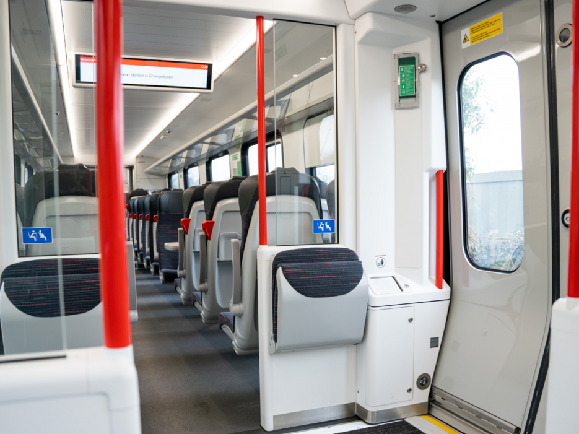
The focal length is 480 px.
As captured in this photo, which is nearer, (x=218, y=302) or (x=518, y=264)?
(x=518, y=264)

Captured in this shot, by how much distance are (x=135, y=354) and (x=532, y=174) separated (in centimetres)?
362

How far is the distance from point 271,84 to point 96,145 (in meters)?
2.09

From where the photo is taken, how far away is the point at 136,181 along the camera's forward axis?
16.5 metres

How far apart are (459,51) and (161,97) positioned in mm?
5427

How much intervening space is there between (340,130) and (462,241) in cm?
104

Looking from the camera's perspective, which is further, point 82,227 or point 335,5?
point 335,5

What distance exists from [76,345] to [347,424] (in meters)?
2.31

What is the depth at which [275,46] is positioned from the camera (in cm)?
290

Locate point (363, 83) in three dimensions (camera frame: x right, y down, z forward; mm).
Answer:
(463, -828, 2990)

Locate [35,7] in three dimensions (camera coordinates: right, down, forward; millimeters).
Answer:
(-1164, -962, 2227)

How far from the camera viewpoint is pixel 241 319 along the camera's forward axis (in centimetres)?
367

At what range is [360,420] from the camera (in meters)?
2.99

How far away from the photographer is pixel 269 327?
2.85 metres

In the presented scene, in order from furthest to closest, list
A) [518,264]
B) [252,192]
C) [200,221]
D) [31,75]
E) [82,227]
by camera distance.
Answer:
1. [200,221]
2. [252,192]
3. [518,264]
4. [31,75]
5. [82,227]

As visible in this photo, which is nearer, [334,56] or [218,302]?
[334,56]

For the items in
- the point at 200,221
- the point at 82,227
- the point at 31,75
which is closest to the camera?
the point at 82,227

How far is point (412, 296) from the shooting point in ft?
9.75

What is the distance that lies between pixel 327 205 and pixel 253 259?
767mm

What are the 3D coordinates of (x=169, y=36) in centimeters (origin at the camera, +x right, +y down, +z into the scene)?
(-117, -175, 470)

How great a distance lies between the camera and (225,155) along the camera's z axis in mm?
9348

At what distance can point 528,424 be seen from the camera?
2.44 meters

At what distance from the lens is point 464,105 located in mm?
2970
